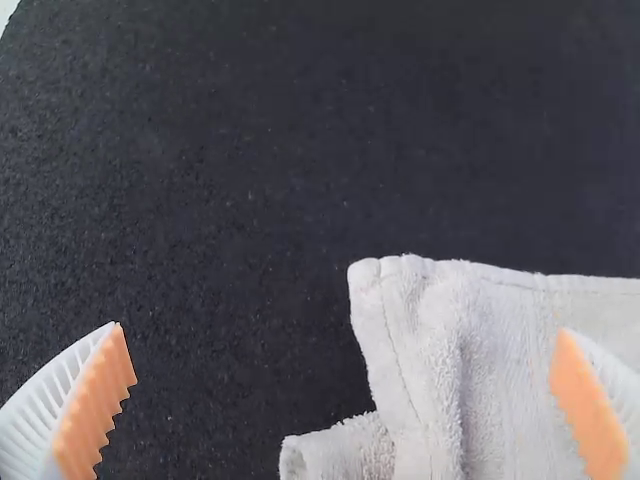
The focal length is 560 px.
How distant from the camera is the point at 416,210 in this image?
246mm

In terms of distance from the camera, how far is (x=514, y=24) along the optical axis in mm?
333

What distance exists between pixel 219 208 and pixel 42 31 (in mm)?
176

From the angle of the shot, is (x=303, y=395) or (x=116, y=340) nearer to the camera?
(x=116, y=340)

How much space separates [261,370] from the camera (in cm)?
20.2

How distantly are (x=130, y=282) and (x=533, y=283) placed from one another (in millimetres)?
173

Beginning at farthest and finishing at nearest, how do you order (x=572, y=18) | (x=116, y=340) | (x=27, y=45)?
(x=572, y=18) > (x=27, y=45) > (x=116, y=340)

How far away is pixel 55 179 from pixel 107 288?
0.205 feet

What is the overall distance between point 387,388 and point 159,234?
11.1 centimetres

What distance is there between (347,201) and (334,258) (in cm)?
2.9

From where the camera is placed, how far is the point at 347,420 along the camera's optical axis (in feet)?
0.642

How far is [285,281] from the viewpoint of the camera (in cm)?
22.0

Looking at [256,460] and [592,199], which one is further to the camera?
[592,199]

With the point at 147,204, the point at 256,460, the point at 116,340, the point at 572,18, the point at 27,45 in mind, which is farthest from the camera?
the point at 572,18

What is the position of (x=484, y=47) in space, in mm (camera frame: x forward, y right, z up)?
(311, 86, 125)

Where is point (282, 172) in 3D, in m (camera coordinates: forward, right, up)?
(0.242, -0.028, 0.034)

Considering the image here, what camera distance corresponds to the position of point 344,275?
226 millimetres

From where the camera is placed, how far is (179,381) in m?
0.194

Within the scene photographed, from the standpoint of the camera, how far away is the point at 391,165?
0.835ft

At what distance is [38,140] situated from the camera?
0.226m

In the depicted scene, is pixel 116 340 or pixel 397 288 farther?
pixel 397 288

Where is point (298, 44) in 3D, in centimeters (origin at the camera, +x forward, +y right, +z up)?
(28.1, -2.5, 11.2)

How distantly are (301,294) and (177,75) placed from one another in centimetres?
13.2
